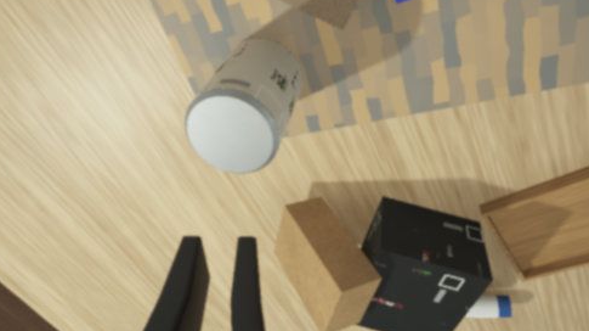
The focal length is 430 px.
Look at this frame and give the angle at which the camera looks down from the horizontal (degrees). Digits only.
53

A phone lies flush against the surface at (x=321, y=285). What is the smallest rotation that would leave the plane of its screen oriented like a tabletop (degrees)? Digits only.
52

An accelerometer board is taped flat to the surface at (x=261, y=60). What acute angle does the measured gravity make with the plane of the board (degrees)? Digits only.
0

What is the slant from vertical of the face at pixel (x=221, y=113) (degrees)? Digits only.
90

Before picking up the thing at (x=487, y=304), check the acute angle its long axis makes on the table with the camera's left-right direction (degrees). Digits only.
14

